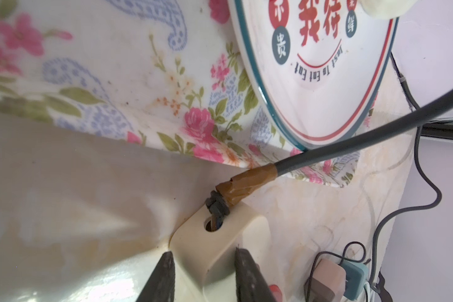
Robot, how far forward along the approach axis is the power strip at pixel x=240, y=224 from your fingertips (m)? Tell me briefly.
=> I'd say 0.010 meters.
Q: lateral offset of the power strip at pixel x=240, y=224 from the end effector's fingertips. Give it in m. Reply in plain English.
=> For the power strip at pixel x=240, y=224: 0.018 meters to the right.
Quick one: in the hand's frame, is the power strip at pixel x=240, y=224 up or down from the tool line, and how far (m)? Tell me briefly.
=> A correction of 0.014 meters up.
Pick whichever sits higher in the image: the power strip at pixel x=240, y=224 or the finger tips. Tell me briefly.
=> The power strip at pixel x=240, y=224 is higher in the image.
